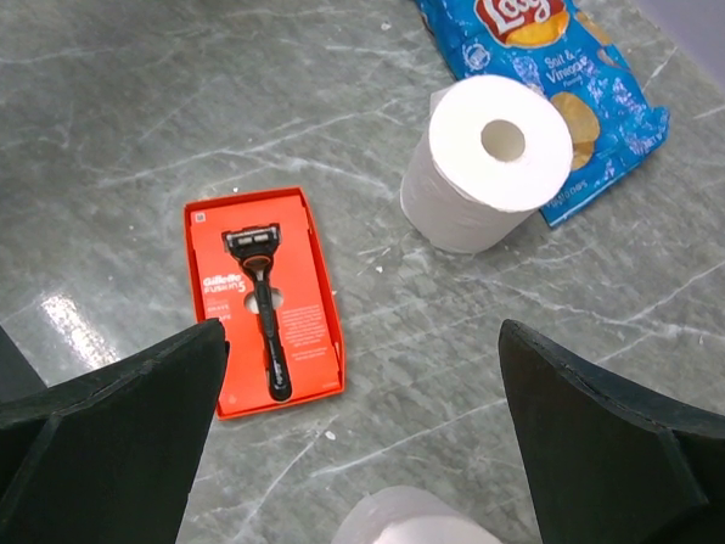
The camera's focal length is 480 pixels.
is the point at (x=478, y=314) further away than 100 cm from cam
=> no
If you measured straight from the point at (x=152, y=113) to the point at (x=5, y=397) with a ruler, what would you get?
=> 25.4 cm
Tell me the distance between the camera and the point at (x=5, y=397).
=> 35.4 cm
Range to the point at (x=330, y=263)?
=> 41.2 cm
The point at (x=574, y=190) is how far from the point at (x=330, y=263)?
=> 24.0 cm
Would you say the point at (x=451, y=521) or the point at (x=483, y=282) is farther from the camera?
=> the point at (x=483, y=282)
Quick sanity check: the point at (x=152, y=113) more than 75 cm out from the camera?
=> no
